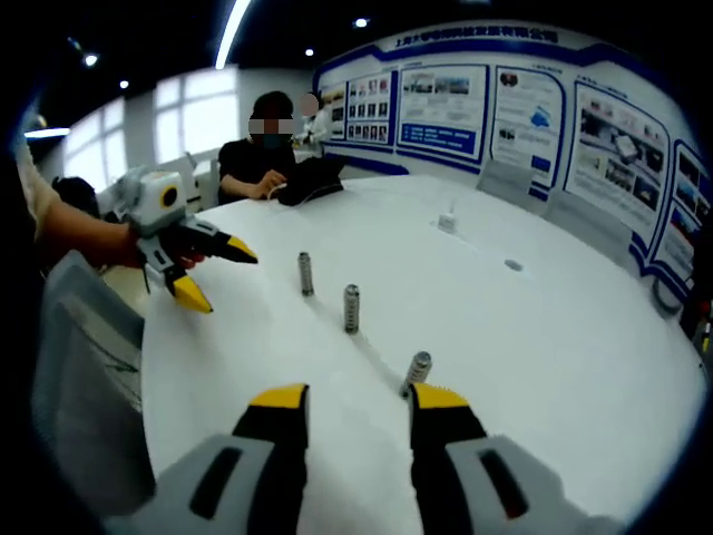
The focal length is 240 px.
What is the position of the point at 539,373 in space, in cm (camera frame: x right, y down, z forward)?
(20.4, 11.2, 19.1)

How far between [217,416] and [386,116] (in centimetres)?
330.1

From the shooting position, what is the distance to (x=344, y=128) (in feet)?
10.992

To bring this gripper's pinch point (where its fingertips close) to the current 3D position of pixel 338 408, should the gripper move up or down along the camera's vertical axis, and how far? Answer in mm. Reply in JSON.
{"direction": "down", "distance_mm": 51}

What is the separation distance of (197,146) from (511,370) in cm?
485.5

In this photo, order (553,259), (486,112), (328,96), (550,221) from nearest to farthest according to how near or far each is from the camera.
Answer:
(553,259) < (550,221) < (486,112) < (328,96)

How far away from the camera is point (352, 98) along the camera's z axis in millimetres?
2908

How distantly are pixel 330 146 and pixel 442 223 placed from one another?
4150mm

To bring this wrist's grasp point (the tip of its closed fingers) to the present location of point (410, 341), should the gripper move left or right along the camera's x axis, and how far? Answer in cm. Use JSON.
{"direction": "right", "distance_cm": 5.0}

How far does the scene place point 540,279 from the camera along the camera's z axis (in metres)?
0.351

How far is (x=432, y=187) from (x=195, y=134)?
14.434ft

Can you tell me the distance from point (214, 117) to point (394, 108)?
3196 millimetres

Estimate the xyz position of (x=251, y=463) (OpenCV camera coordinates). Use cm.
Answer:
(-3.1, 5.4, 4.6)

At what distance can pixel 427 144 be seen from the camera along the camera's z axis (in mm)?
2258

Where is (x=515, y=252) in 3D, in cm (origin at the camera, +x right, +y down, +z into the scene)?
(34.0, -5.1, 43.3)

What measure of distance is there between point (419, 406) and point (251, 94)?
501.8 cm

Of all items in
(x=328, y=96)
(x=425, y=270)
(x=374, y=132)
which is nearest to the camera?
(x=425, y=270)

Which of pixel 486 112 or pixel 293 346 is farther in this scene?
pixel 486 112

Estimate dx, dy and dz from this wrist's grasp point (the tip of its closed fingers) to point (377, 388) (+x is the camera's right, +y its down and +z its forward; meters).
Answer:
(0.011, 0.040, 0.068)

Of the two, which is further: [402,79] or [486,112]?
[402,79]

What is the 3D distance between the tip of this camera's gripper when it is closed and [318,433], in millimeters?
81

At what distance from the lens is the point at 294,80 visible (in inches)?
132.32

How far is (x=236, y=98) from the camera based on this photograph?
2.925m

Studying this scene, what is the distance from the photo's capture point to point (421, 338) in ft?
0.800

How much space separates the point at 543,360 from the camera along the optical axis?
205mm

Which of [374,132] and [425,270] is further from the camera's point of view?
[374,132]

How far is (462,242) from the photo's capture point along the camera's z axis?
1.476ft
